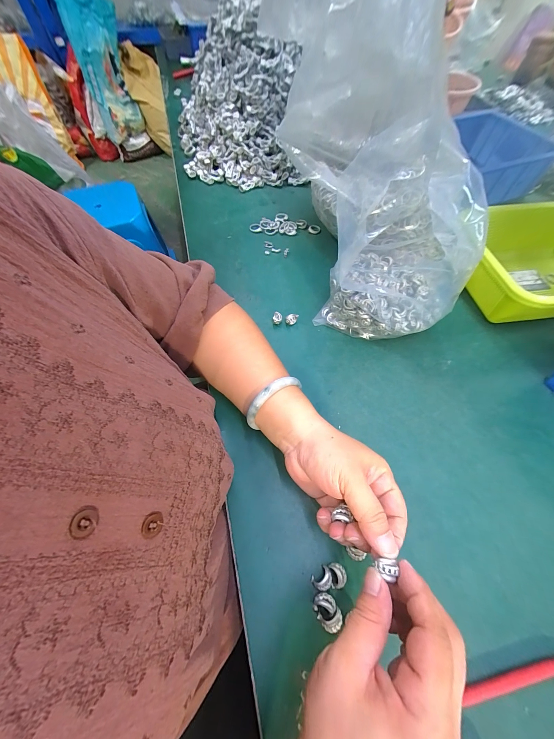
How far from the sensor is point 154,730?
0.427 ft

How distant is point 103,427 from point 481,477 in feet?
1.168

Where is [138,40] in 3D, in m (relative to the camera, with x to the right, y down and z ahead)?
(-0.815, -1.937, 1.520)

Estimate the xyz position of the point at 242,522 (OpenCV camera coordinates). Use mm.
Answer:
(-34, 150, 254)

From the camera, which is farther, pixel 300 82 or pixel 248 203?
pixel 248 203

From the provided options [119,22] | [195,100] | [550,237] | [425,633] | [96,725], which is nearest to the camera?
[96,725]

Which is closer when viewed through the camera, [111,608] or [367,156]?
[111,608]

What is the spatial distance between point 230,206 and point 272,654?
2.095 feet

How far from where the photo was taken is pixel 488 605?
227mm

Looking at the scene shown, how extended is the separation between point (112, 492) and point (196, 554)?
0.076m

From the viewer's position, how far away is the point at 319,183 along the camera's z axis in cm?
37.2

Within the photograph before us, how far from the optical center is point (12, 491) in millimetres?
118

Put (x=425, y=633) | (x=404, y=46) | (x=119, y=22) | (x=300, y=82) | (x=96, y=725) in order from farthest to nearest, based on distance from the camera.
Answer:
(x=119, y=22), (x=300, y=82), (x=404, y=46), (x=425, y=633), (x=96, y=725)

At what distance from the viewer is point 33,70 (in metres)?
1.464

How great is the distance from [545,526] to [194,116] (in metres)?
0.971

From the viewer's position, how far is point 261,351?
0.879 ft

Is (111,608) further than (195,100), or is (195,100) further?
(195,100)

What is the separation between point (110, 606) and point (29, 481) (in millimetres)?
75

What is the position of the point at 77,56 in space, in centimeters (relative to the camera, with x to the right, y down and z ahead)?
(-114.2, -179.1, 147.6)

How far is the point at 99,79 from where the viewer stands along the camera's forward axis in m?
1.542

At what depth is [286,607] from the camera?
22.5 cm

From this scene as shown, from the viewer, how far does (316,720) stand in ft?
0.451

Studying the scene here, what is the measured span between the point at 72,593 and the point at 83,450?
0.214 ft
